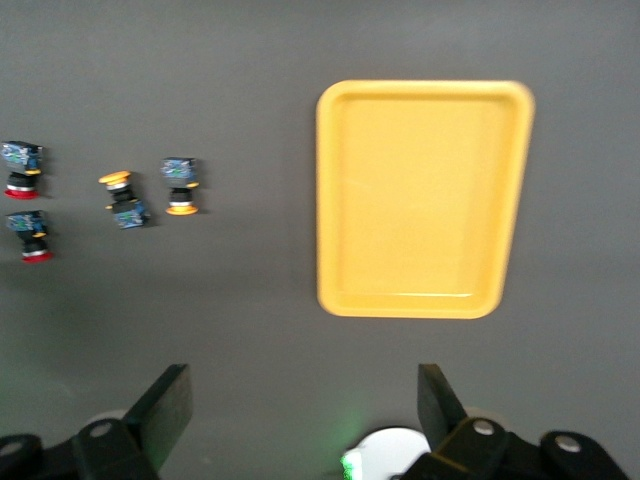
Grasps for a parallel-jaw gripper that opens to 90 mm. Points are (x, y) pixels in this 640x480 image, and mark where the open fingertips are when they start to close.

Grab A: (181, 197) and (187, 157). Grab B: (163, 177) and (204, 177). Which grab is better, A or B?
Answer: B

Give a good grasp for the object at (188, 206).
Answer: [[164, 183], [205, 185]]

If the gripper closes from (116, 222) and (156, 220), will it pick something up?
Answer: Yes

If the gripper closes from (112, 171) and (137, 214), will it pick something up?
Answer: No

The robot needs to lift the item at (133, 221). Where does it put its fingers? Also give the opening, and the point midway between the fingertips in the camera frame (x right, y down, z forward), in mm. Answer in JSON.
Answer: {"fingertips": [[103, 198], [146, 188]], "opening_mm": 70, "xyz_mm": [-287, -70, 560]}

